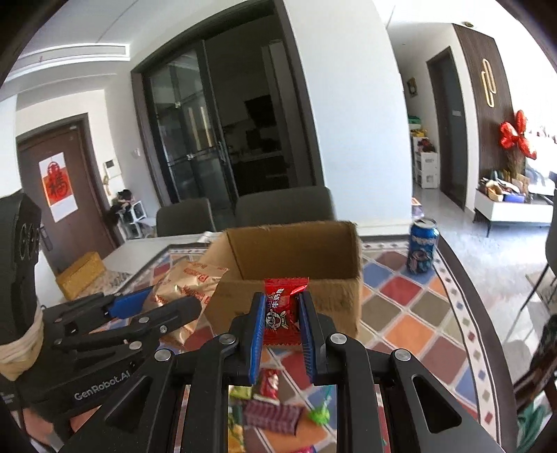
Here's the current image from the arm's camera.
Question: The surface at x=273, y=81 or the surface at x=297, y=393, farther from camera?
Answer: the surface at x=273, y=81

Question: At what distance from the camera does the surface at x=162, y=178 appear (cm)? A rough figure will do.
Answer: 180 cm

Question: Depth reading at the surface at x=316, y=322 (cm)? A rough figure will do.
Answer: 9 cm

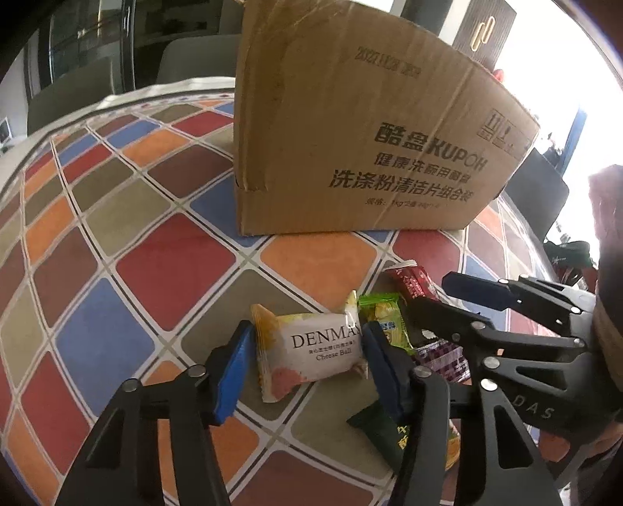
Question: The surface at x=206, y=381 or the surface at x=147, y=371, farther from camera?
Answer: the surface at x=147, y=371

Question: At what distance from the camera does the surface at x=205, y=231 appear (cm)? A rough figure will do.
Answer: 16 cm

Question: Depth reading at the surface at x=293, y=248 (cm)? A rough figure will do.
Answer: 17 cm

